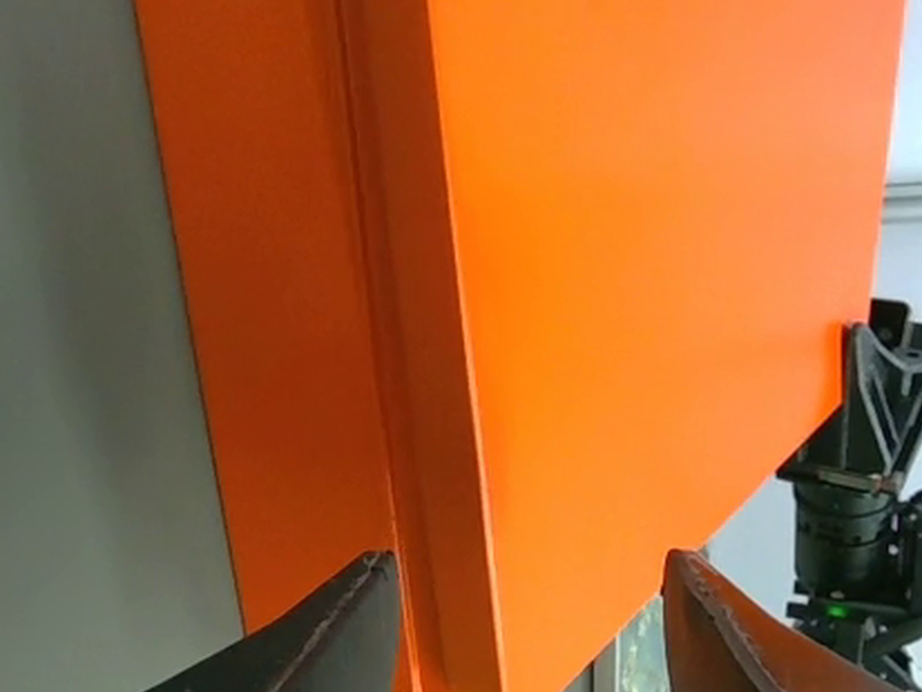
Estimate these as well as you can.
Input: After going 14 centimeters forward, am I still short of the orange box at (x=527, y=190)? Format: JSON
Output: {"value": false}
